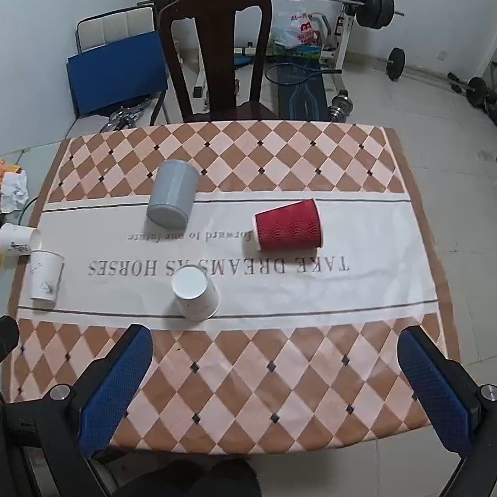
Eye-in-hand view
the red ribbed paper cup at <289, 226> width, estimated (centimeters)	7.1
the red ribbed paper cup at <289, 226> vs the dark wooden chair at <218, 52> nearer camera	red ribbed paper cup
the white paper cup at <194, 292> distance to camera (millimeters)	403
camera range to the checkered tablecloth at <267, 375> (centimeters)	43.6
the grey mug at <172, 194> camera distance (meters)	0.487
